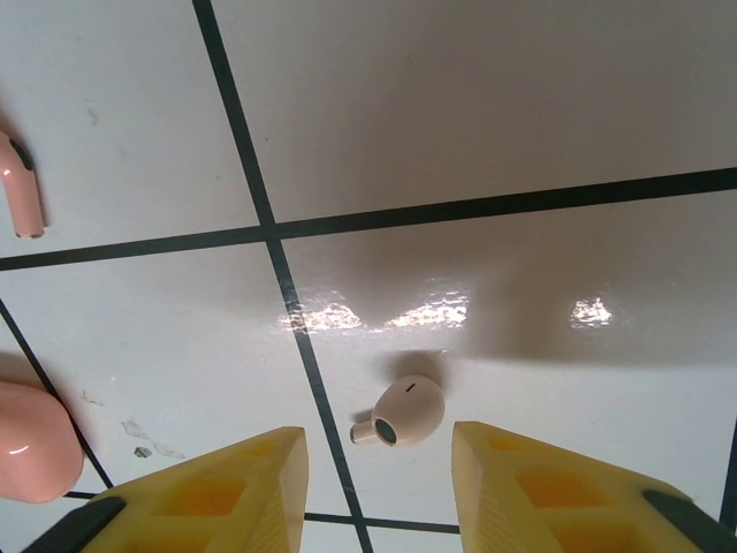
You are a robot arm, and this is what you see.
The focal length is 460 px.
Operator: Which direction, left or right, would the pink stemmed earbud at (21, 190) travel in this view if relocated farther from the gripper on the same side?
Robot: left
Operator: With y measured upward from the image's bottom edge, which of the pink stemmed earbud at (21, 190) or the loose whitish-beige stemmed plastic earbud at (405, 411) comes first when sorting by y ascending?
Robot: the loose whitish-beige stemmed plastic earbud
Operator: After mirroring the image top-to-bottom, which would appear higher, the loose whitish-beige stemmed plastic earbud at (405, 411) or the pink stemmed earbud at (21, 190)?
Robot: the loose whitish-beige stemmed plastic earbud
Operator: Is it true that the pink stemmed earbud at (21, 190) is anywhere but the right half of the image?
Robot: yes
